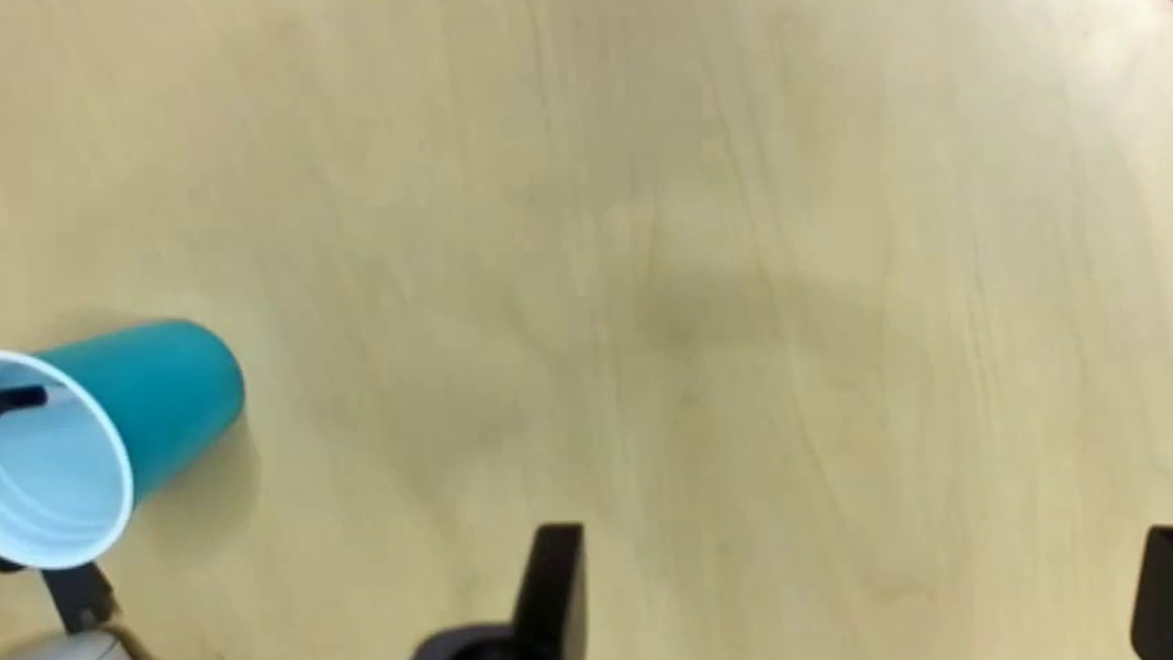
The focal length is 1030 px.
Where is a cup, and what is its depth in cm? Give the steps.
Position in the image: (38, 478)
Opposite edges: (67, 345), (100, 555)
Size in pixels = sqrt((100 - 67)^2 + (555 - 345)^2) = 213 px
Actual size: about 8.9 cm
Distance from the camera = focal length * actual size / size in pixels = 1030 * 8.9 / 213 = 43.0 cm
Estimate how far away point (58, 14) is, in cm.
46.6
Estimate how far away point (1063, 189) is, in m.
0.440
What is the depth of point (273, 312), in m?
0.506
